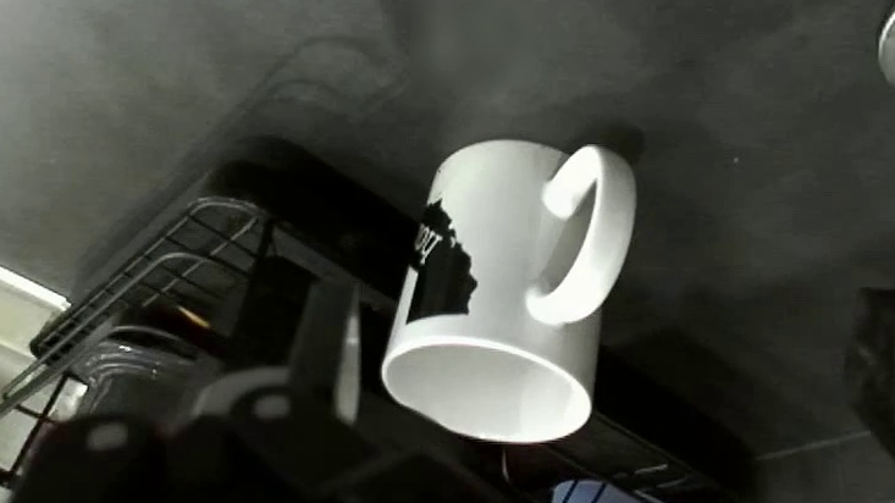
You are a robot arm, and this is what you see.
Okay, and how long is the white mug at (519, 253)? Answer in mm. Roughly is fine. Leave out the unit.

133

